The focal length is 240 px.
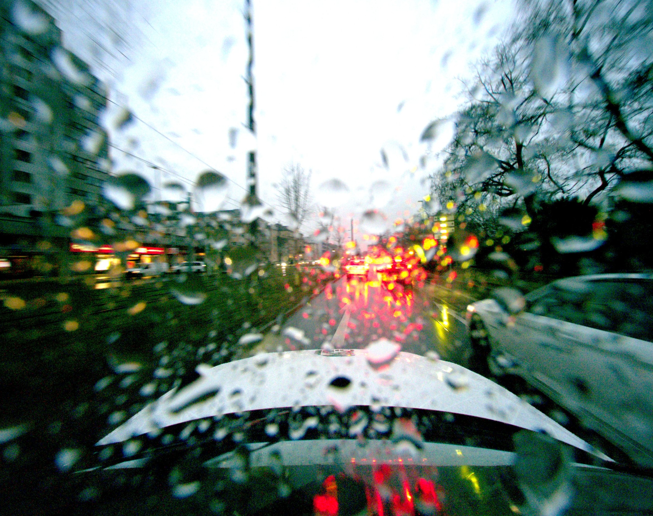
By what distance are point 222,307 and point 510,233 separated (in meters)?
18.7

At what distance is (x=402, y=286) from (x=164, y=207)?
21.4 m

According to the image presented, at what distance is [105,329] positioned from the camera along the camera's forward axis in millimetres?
5373

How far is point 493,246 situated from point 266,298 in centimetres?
1504

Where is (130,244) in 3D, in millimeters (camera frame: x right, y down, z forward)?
(-29646, -1724, 36095)

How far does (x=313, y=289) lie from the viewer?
11.4 meters

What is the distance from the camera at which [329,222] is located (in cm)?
2340

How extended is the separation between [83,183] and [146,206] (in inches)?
922

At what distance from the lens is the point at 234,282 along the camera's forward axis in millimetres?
16248

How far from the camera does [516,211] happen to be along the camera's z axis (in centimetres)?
2350

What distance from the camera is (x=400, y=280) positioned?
15.4 meters

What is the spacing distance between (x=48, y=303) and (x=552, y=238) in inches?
817

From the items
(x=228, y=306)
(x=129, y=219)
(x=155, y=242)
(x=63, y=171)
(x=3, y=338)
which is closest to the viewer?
(x=63, y=171)

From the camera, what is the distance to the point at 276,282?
49.9 ft

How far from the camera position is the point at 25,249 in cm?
2599

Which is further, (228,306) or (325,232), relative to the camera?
(325,232)

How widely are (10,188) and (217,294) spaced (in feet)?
144

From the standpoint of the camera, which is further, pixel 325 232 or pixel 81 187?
pixel 325 232

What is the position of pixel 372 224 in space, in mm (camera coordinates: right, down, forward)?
(11594, -8877, 68521)

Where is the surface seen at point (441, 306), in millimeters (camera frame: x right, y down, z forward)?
(3475, 1560, 7717)

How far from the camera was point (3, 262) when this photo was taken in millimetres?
29926

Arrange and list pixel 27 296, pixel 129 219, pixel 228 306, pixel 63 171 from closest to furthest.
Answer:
1. pixel 63 171
2. pixel 228 306
3. pixel 27 296
4. pixel 129 219

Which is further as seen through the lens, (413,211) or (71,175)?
(413,211)
